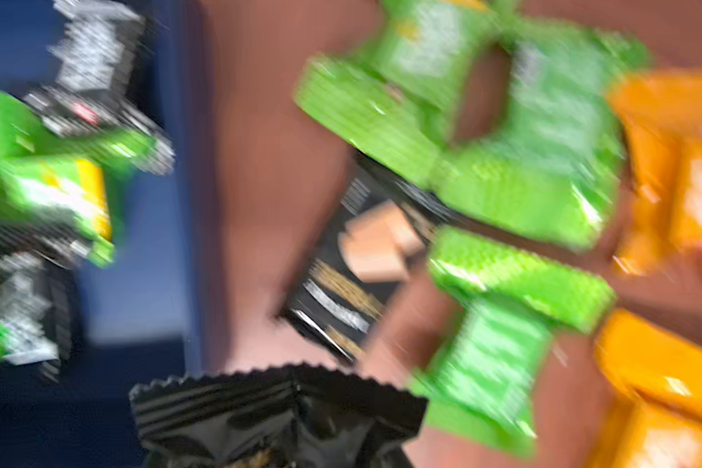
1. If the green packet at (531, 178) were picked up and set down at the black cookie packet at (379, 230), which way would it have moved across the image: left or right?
left
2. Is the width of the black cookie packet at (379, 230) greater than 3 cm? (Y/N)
Y
